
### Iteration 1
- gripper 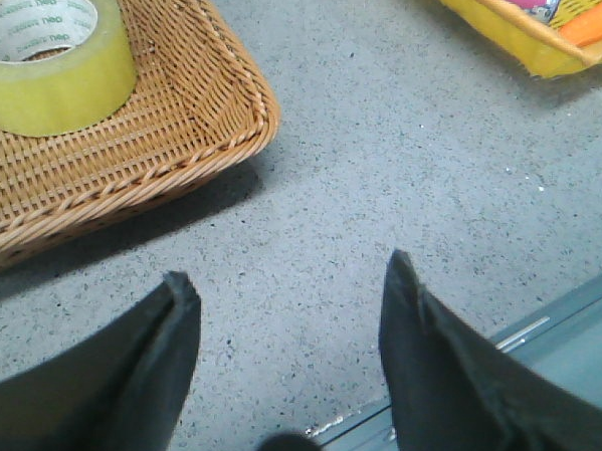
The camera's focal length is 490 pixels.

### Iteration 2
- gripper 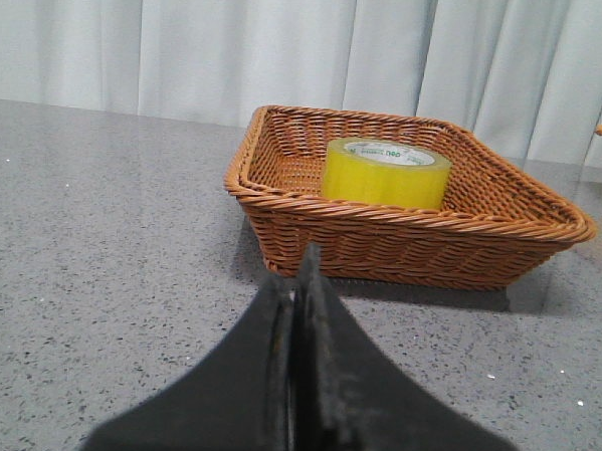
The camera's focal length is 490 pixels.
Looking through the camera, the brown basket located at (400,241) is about 31.1 centimeters away.
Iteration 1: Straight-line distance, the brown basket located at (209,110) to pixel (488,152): 20.1 centimeters.
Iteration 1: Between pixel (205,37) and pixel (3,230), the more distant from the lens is pixel (205,37).
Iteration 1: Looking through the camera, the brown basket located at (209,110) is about 33.4 centimeters away.
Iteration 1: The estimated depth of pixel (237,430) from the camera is 25.5 centimeters.
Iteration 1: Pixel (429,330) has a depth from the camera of 9.4 centimeters.
